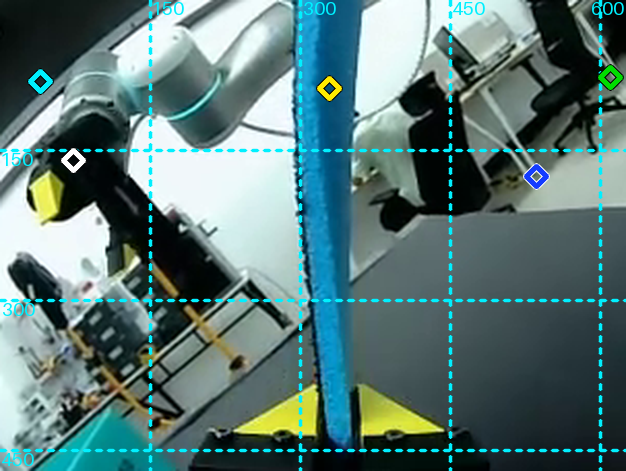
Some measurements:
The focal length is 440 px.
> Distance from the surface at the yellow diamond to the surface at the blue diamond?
10.3 ft
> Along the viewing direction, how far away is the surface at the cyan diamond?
8.5 ft
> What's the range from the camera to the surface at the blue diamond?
9.0 ft
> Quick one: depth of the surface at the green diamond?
10.1 ft
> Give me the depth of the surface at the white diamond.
1.2 ft
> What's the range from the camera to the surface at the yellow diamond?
0.2 ft
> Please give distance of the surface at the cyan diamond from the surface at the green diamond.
15.4 ft
